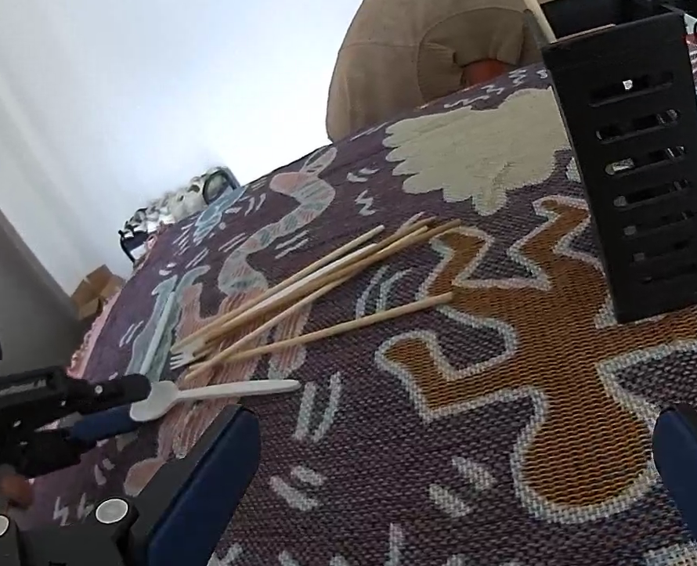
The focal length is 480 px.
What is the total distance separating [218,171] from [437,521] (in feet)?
6.52

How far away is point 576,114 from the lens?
12.7cm

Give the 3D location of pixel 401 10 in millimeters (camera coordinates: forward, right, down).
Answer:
(660, 63, -420)

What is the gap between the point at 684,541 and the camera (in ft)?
0.34

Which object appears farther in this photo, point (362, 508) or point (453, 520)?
point (362, 508)

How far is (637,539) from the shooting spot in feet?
0.37

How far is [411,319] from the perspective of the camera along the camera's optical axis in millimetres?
251

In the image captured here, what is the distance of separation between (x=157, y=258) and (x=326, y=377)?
1.380 ft

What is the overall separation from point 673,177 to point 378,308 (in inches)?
6.87

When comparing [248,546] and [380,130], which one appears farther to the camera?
[380,130]

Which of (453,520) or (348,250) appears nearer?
(453,520)

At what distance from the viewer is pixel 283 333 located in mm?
305

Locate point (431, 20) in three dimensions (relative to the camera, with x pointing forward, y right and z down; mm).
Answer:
(642, 109, -394)

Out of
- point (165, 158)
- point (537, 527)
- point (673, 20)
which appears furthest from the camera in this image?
point (165, 158)

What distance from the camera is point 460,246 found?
0.27 m

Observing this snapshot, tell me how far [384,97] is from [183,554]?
72.0 centimetres

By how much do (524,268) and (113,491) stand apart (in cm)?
29.8

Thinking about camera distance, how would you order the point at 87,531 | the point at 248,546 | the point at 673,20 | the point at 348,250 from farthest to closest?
the point at 348,250
the point at 248,546
the point at 673,20
the point at 87,531

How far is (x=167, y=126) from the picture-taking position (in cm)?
191.6

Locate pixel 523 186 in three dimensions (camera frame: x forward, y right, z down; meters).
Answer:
(0.287, 0.109, -0.061)

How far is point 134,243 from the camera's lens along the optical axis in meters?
2.06

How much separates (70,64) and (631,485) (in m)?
2.38

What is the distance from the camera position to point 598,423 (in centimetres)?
15.1
